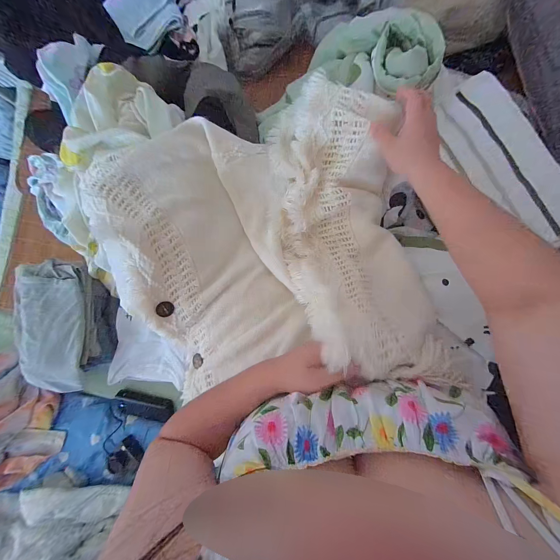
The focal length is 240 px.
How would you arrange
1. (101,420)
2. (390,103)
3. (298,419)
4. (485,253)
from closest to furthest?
(298,419), (485,253), (390,103), (101,420)

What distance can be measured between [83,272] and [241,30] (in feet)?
2.393

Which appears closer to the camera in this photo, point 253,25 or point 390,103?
point 390,103

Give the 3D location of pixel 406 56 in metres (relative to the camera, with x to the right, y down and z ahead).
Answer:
(0.191, -0.338, 0.364)

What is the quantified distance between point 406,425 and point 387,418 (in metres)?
0.016

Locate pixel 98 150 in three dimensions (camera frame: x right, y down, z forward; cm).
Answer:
(-32.0, -22.8, 42.4)

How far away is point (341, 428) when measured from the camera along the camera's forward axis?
0.786 ft

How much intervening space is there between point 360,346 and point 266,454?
0.487 feet

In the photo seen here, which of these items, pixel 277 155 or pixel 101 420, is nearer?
pixel 277 155

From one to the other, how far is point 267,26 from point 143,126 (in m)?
0.459

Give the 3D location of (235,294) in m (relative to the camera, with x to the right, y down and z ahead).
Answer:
(-0.082, 0.026, 0.446)

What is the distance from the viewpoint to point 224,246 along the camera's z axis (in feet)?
1.537

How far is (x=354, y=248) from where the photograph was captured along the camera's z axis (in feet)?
1.483

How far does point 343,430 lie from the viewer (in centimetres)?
23.8

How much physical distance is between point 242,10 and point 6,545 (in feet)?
4.945

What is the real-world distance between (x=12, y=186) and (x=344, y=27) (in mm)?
1070

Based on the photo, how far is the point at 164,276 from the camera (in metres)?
0.417

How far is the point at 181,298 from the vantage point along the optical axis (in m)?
0.435

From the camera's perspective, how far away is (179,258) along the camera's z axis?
0.419 metres

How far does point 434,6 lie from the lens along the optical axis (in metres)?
0.514

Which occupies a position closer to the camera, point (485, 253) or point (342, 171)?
point (485, 253)

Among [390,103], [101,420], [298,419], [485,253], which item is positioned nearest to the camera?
[298,419]

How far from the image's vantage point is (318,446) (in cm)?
22.9
